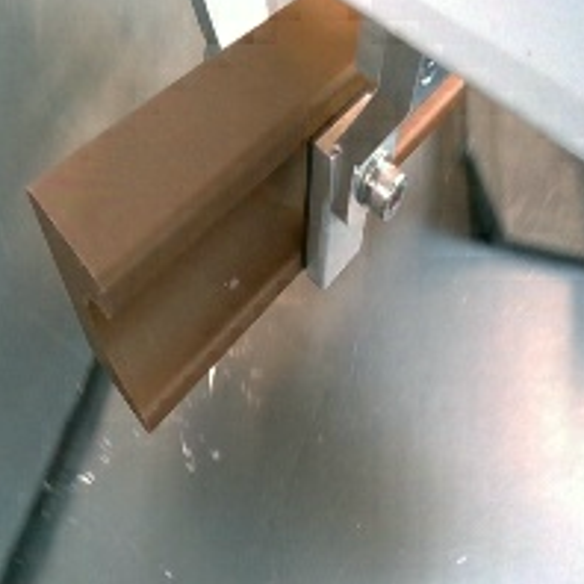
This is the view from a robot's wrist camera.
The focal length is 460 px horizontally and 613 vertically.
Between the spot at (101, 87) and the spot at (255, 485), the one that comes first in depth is the spot at (255, 485).
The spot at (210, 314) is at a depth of 117mm.
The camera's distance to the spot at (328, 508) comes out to 148mm.
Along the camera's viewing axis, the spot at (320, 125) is 111mm out.
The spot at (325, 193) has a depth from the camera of 117mm.
